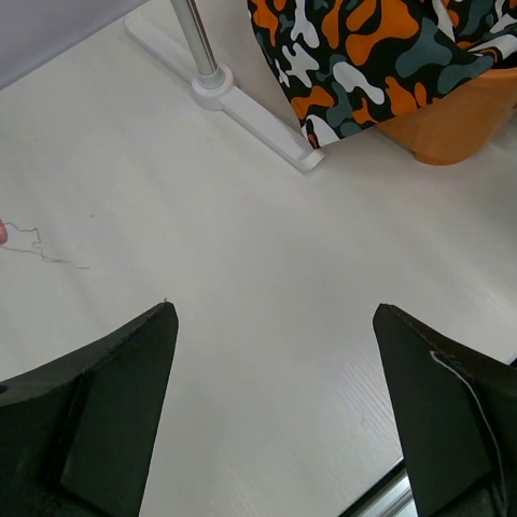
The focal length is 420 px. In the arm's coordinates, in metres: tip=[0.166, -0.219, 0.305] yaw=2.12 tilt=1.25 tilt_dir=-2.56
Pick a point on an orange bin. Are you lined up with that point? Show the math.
Orange bin: at (446, 131)
Going straight down, the gripper lands at: (301, 390)
Error right in the picture ≈ 0.151 m
Error up in the picture ≈ 0.246 m
Picture right, in the arm's axes = (cos(yaw), sin(yaw)) = (cos(2.12), sin(2.12)) = (-0.522, 0.853)
Picture up, in the arm's axes = (-sin(yaw), cos(yaw)) = (-0.853, -0.522)
Move = error right * picture right + error up * picture up = 0.151 * (-0.522, 0.853) + 0.246 * (-0.853, -0.522) = (-0.289, 0.000) m
Target = tip + move = (0.166, -0.219) + (-0.289, 0.000) = (-0.123, -0.219) m
Length of the move = sqrt((-0.289)^2 + 0.000^2) = 0.289 m
Lined up (within 0.02 m)? 0.289 >= 0.02, so no
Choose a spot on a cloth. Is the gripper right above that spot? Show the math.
Cloth: at (354, 64)
Going straight down, the gripper lands at: (301, 390)
Error right in the picture ≈ 0.053 m
Error up in the picture ≈ 0.267 m
Picture right, in the arm's axes = (cos(yaw), sin(yaw)) = (cos(2.12), sin(2.12)) = (-0.522, 0.853)
Picture up, in the arm's axes = (-sin(yaw), cos(yaw)) = (-0.853, -0.522)
Move = error right * picture right + error up * picture up = 0.053 * (-0.522, 0.853) + 0.267 * (-0.853, -0.522) = (-0.255, -0.094) m
Target = tip + move = (0.166, -0.219) + (-0.255, -0.094) = (-0.089, -0.313) m
Length of the move = sqrt((-0.255)^2 + (-0.094)^2) = 0.272 m
Lined up (within 0.02 m)? 0.272 >= 0.02, so no
